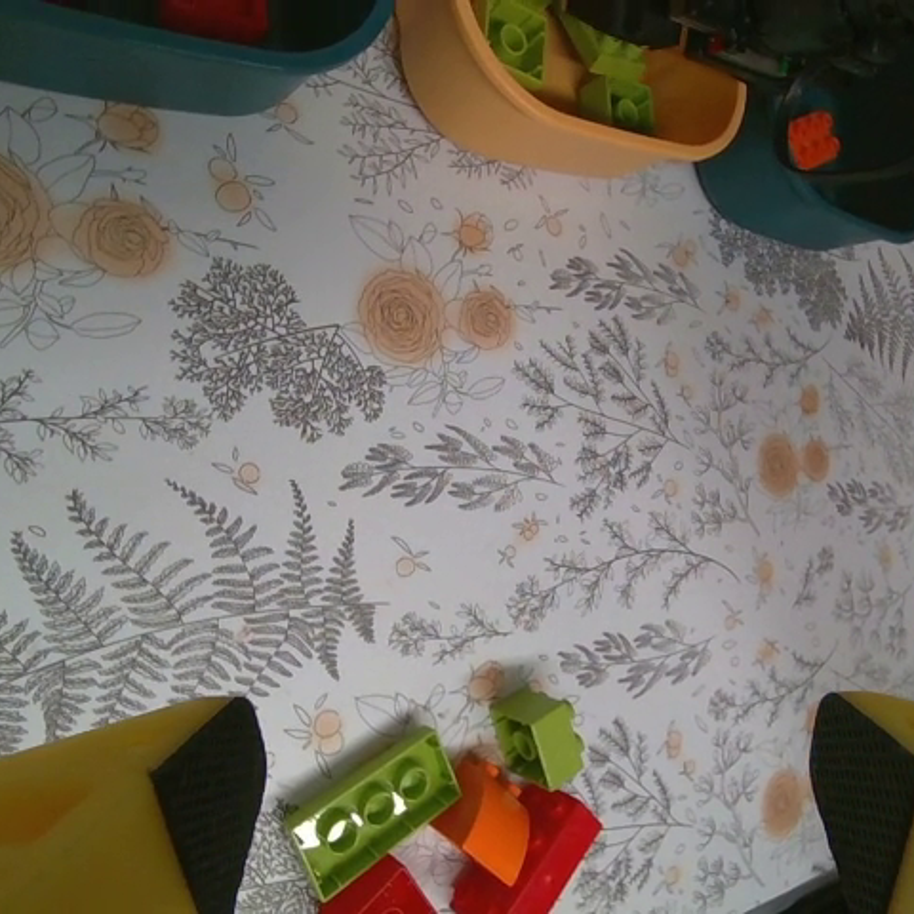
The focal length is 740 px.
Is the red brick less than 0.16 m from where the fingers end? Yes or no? No.
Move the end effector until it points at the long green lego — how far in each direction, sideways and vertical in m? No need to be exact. left 0.06 / down 0.17
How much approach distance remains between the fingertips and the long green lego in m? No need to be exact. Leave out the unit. 0.12
